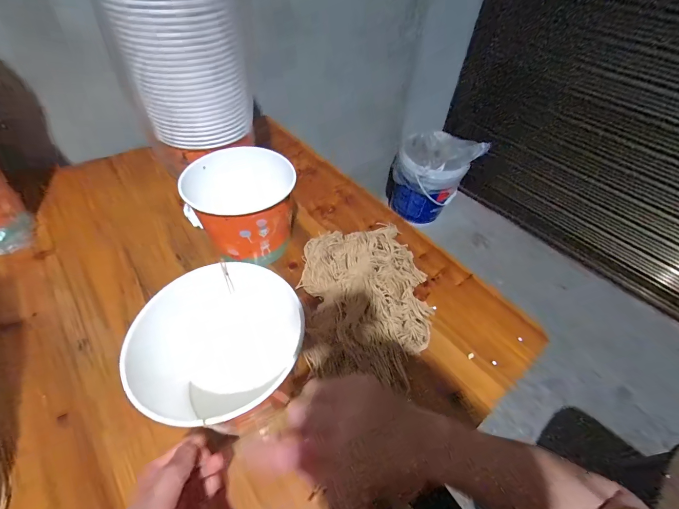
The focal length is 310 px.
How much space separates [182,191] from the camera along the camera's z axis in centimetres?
43.0

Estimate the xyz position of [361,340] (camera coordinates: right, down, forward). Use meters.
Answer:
(0.029, 0.112, 0.398)

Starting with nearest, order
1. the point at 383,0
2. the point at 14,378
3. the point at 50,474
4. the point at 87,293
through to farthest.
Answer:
the point at 50,474 → the point at 14,378 → the point at 87,293 → the point at 383,0

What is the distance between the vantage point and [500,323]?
0.471 meters

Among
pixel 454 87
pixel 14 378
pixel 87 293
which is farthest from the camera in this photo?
pixel 454 87

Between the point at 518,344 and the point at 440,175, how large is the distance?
1014mm

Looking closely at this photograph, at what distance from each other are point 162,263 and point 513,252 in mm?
1635

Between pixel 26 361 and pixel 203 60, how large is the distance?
1.526 feet

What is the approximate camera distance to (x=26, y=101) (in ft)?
1.874

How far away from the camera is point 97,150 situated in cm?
68.6

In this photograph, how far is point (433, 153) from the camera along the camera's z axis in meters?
1.452

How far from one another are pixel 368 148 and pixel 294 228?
1.152 m

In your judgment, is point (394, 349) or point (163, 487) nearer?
point (163, 487)

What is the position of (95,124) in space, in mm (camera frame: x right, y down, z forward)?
(-529, -281, 665)

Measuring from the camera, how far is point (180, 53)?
0.424 m

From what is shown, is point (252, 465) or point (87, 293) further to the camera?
point (87, 293)

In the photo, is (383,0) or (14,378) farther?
(383,0)

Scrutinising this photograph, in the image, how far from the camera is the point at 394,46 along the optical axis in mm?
1250

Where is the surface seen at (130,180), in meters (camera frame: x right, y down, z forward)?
(-0.441, -0.156, 0.644)

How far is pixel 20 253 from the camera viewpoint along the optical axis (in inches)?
20.00

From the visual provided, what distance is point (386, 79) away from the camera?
134.7 cm

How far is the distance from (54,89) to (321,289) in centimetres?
65.9

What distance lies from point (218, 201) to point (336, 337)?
9.70 inches
